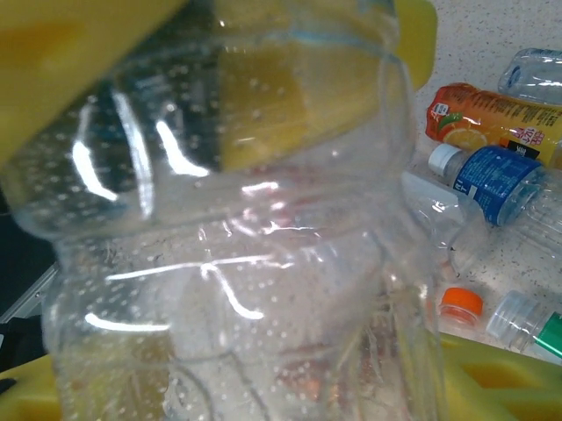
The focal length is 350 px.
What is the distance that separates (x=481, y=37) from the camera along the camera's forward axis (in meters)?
0.450

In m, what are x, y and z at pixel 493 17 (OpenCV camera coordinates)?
(0.284, -0.266, 0.459)

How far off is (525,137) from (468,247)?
119 millimetres

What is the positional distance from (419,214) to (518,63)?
0.704ft

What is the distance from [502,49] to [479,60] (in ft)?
0.088

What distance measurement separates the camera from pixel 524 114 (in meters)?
0.302

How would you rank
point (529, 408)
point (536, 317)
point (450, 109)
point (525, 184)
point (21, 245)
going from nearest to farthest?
point (529, 408), point (536, 317), point (525, 184), point (450, 109), point (21, 245)

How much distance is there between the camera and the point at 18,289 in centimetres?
64.2

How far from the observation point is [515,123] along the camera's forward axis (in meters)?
0.304

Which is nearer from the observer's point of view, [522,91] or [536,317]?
[536,317]

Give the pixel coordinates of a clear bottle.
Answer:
(255, 262)

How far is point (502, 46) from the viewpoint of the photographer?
0.427 m

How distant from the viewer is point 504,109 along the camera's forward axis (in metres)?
0.314

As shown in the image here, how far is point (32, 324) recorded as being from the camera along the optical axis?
1.234ft

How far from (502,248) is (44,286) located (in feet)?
2.384

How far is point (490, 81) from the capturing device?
1.344 ft

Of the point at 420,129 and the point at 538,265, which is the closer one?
the point at 538,265

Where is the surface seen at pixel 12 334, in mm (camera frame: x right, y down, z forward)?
(-276, 124, 349)
